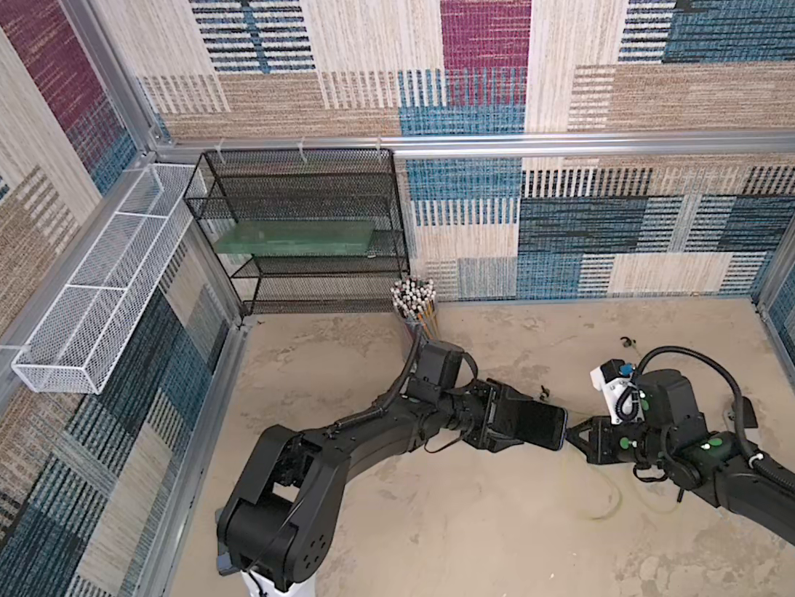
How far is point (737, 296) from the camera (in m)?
1.269
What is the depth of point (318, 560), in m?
0.534
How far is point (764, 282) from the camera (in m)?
1.226
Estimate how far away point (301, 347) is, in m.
1.164
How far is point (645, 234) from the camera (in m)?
1.154
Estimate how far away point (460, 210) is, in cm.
109.6
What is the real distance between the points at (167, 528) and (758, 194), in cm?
126.3
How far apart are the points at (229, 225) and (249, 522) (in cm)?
76.6
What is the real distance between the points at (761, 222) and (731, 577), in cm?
69.8
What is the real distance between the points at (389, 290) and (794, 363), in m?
0.860
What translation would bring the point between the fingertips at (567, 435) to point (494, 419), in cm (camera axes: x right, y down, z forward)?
-11.5, -2.8, -2.3
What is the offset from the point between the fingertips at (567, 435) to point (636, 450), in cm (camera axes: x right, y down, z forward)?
7.1, 0.2, -12.5
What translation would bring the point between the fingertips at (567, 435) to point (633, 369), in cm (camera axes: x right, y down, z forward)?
8.0, -10.5, -7.9
